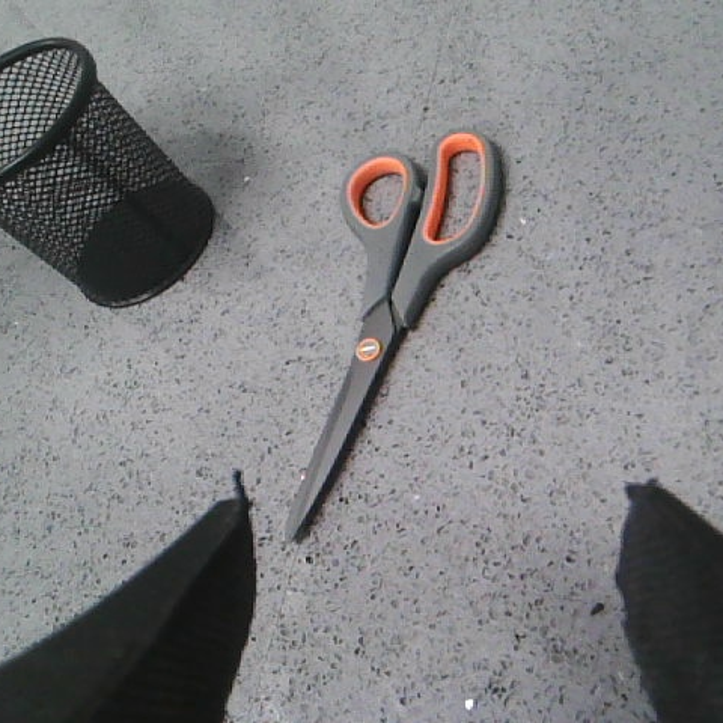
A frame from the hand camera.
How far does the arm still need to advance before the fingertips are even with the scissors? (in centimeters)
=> Approx. 21.6 centimeters.
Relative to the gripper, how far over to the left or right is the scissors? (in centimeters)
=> 1.2 centimeters to the left.
